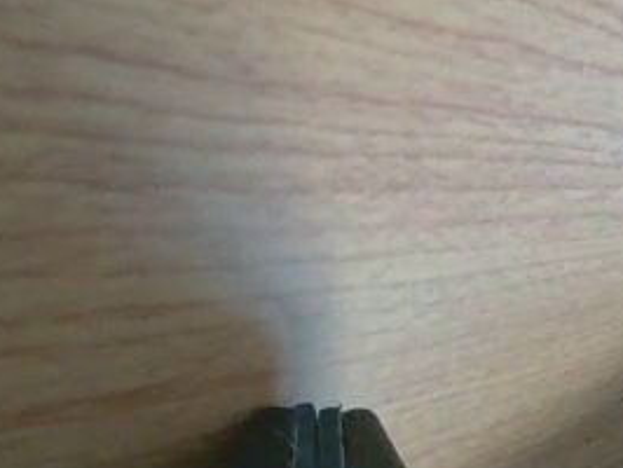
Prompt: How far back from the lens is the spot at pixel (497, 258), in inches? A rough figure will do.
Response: 5 inches.

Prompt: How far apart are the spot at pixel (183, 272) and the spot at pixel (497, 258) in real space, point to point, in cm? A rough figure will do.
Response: 5 centimeters.

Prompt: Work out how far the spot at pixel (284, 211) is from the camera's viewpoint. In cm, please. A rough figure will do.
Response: 8 centimeters.

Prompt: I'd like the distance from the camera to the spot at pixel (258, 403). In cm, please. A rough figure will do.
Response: 9 centimeters.

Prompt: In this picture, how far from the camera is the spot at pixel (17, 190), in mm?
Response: 64 millimeters.

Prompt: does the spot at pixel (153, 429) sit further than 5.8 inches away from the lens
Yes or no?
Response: No.

